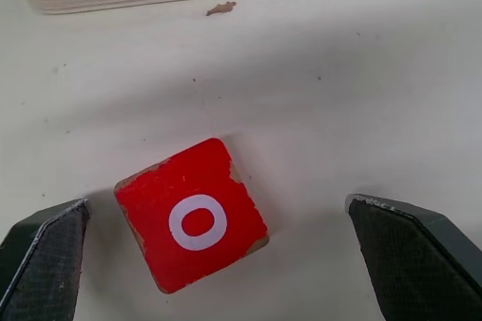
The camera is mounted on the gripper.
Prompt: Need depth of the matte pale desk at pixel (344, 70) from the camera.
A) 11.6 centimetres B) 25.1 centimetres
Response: A

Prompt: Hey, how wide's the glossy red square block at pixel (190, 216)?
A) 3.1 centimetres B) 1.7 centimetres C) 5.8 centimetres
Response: A

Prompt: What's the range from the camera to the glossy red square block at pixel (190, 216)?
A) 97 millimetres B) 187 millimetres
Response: A

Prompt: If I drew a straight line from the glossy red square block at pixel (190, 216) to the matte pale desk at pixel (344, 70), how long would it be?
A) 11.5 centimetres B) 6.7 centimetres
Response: B

